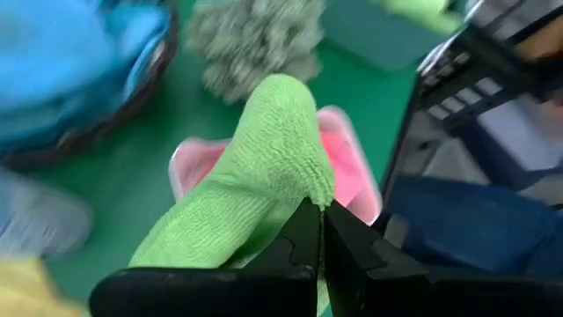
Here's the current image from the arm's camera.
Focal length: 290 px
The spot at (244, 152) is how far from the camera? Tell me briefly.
Maybe 11.8 cm.
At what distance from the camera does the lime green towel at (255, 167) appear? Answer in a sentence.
It's 11.5 cm away.
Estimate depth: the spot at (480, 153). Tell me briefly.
Roughly 94.2 cm from the viewpoint.
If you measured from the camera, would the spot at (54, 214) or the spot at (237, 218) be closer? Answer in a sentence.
Pretty sure it's the spot at (237, 218).
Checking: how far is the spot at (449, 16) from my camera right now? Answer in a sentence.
It's roughly 35.9 cm from the lens.
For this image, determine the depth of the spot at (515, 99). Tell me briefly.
Looks like 58.4 cm.
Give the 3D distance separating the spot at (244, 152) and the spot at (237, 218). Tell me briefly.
approx 2.9 cm
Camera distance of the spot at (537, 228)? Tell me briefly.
Somewhere near 53.6 cm.
